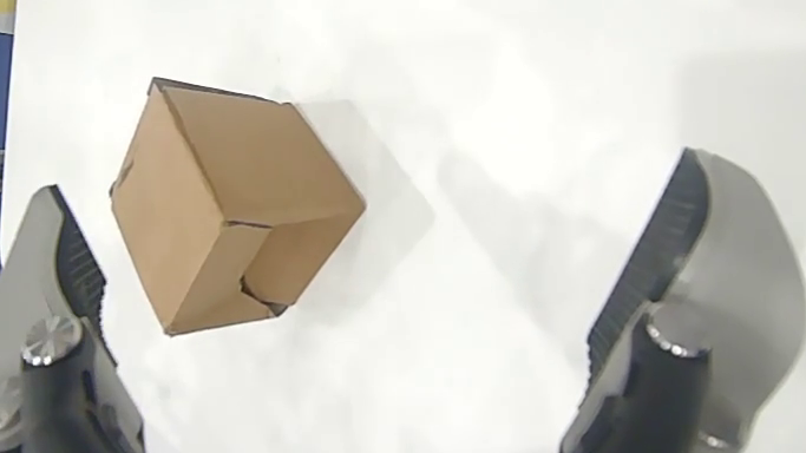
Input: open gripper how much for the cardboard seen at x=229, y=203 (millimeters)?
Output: 108 mm.
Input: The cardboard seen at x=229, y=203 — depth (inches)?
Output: 8.9 in.
